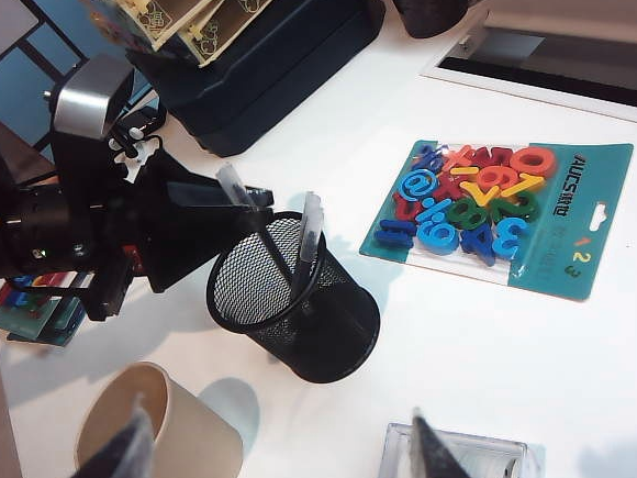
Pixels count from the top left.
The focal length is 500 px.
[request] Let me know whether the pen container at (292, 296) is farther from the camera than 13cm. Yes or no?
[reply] Yes.
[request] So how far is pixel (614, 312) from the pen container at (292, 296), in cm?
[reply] 19.6cm.
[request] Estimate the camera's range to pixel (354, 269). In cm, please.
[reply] 41.7cm.
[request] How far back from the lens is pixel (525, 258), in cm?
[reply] 34.6cm.
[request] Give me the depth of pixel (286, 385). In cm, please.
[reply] 38.4cm.
